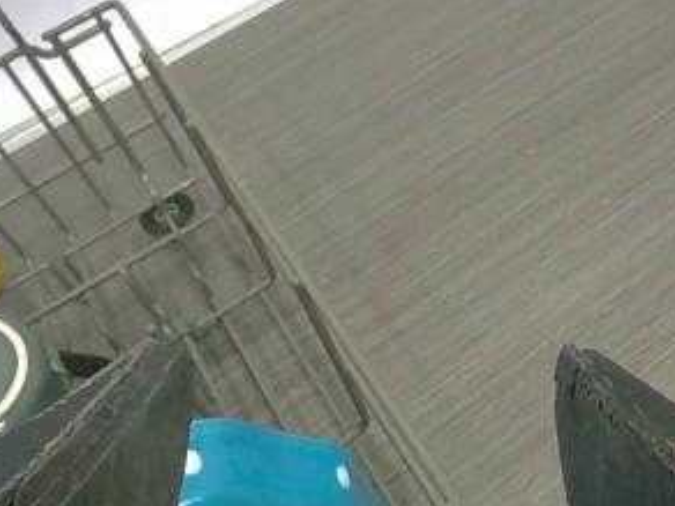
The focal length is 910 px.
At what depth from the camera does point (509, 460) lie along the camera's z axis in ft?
1.467

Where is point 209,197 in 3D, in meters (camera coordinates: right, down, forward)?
(-0.085, -0.037, 0.612)

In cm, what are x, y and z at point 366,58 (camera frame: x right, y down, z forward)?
(2.1, -14.0, 65.7)

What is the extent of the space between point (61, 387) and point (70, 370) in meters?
0.018

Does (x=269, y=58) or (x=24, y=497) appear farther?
(x=269, y=58)

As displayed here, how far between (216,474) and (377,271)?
0.298 m

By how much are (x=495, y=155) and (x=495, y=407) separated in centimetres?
17.7

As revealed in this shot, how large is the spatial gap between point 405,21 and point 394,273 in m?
0.229

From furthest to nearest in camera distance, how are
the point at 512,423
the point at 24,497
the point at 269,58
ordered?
the point at 269,58 → the point at 512,423 → the point at 24,497

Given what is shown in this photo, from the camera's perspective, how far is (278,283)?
55.3 cm

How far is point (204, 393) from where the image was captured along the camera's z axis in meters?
0.515

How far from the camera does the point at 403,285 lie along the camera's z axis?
52.9 cm

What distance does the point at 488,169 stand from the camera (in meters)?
0.566

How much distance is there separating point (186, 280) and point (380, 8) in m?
0.266

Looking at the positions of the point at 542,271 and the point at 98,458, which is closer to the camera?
the point at 98,458

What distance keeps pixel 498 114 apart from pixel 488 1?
4.66 inches

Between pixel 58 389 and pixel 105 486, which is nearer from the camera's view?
pixel 105 486

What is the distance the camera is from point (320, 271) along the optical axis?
0.550 m

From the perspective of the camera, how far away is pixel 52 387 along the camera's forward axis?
40.5 centimetres

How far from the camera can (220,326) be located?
0.543 meters

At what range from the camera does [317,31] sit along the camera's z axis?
69.1 cm

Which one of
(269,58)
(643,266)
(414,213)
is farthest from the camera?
(269,58)

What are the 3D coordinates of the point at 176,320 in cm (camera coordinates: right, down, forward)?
(-9.5, 4.0, 54.6)
